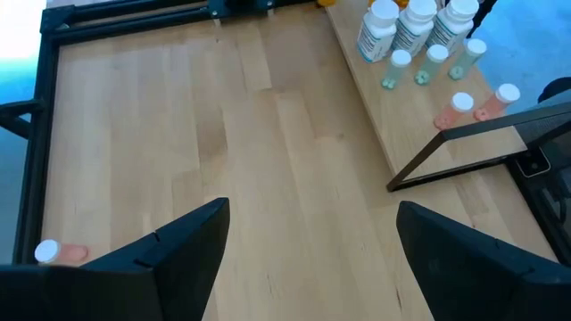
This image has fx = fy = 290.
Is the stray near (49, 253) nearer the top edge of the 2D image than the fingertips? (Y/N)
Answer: N
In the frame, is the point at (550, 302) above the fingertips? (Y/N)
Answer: N
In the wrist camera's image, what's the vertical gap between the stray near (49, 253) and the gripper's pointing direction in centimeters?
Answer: down by 16.9
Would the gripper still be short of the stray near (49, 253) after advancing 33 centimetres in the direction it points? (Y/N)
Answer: N
